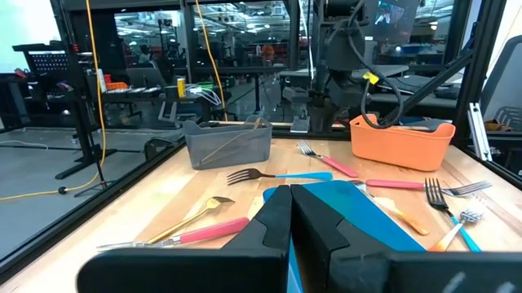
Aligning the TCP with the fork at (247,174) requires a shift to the left.
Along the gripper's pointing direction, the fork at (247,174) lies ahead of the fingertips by 38.1 cm.
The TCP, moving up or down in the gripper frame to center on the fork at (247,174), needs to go 17.1 cm down.
